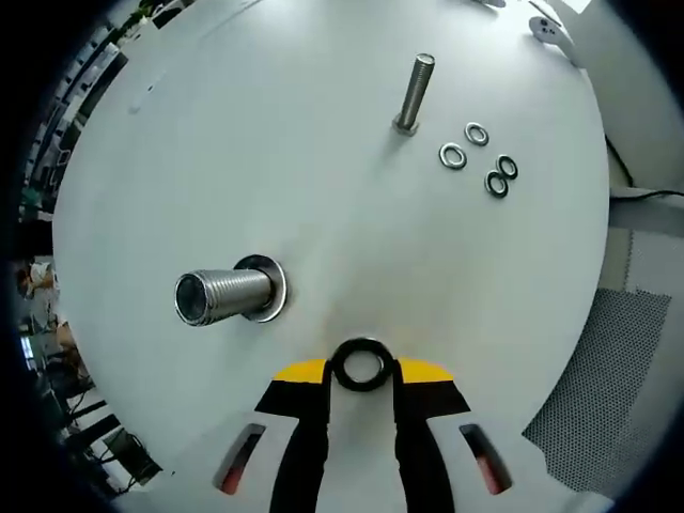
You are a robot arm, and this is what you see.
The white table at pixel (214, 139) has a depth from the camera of 5.0 inches.
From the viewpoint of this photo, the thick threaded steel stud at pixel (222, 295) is 2.7 inches away.
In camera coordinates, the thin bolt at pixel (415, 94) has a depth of 3.4 inches.
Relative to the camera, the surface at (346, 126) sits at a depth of 4.9 inches.
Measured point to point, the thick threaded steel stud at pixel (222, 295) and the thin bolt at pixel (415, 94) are 4.8 inches apart.
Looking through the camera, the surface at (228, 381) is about 4.8 inches away.
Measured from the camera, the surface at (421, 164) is 4.9 inches away.
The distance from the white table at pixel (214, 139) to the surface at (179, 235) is 3.0 inches.
